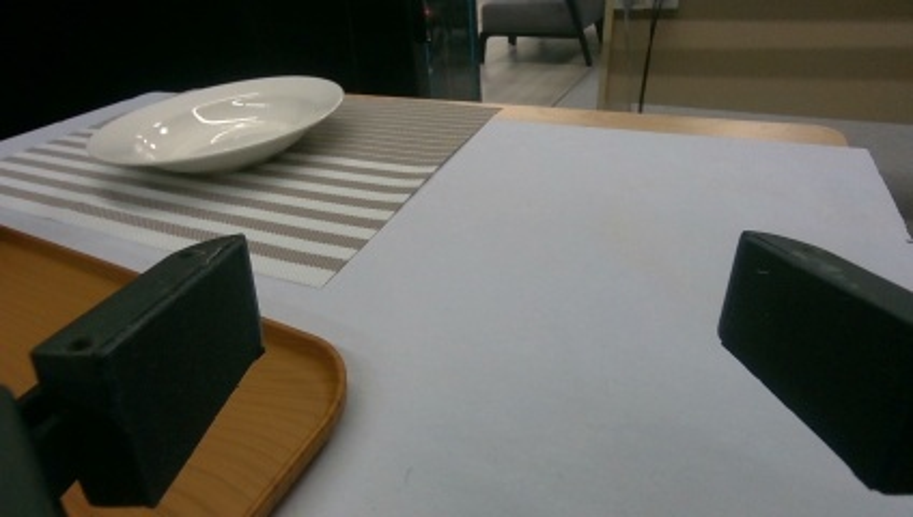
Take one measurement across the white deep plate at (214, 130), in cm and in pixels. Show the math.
Physical size ~ 19.4 cm
Edge pixels: (92, 154), (339, 105)
Size in the image = sqrt((339 - 92)**2 + (154 - 105)**2) = 252 px
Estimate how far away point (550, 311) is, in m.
0.224
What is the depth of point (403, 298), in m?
0.241
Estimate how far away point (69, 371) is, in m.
0.054
